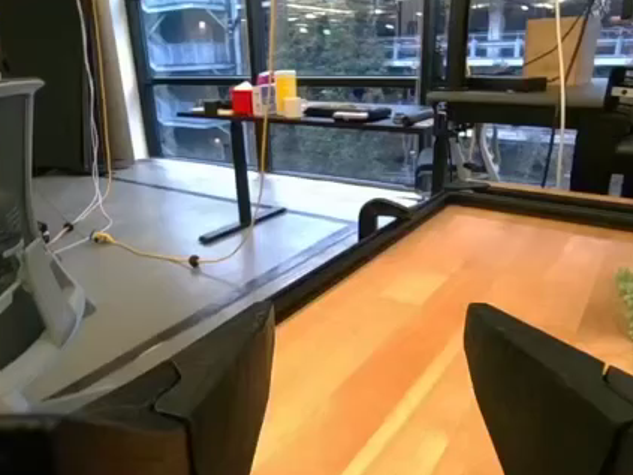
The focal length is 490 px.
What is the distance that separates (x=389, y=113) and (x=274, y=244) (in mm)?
1045

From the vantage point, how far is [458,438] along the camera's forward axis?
12.48 inches

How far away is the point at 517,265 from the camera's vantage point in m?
0.57

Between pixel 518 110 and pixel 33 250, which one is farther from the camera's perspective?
pixel 33 250

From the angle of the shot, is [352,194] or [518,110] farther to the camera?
[352,194]

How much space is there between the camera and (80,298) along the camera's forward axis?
1277mm

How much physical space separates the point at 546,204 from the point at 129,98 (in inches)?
145.18

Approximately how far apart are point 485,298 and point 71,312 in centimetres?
107.5

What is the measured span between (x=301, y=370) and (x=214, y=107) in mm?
2303

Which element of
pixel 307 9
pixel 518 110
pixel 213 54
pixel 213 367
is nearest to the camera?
pixel 213 367

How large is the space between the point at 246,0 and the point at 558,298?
3422 millimetres

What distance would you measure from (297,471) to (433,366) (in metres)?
0.15

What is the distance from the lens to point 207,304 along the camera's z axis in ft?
7.12

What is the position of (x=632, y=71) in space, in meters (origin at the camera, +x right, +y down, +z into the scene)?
(0.355, -0.187, 0.531)

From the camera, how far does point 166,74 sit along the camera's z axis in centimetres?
380.2

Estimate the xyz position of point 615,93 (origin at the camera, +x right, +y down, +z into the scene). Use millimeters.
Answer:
(340, -163, 538)

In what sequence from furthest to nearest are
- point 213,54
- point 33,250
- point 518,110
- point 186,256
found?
point 213,54, point 186,256, point 33,250, point 518,110

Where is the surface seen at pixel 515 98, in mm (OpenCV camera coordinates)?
(430, -301, 1035)

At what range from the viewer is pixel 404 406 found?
0.35 m

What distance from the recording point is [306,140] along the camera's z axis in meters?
3.51

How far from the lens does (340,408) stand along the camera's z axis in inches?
13.72

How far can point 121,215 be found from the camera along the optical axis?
10.910 ft

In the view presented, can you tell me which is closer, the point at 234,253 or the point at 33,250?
the point at 33,250
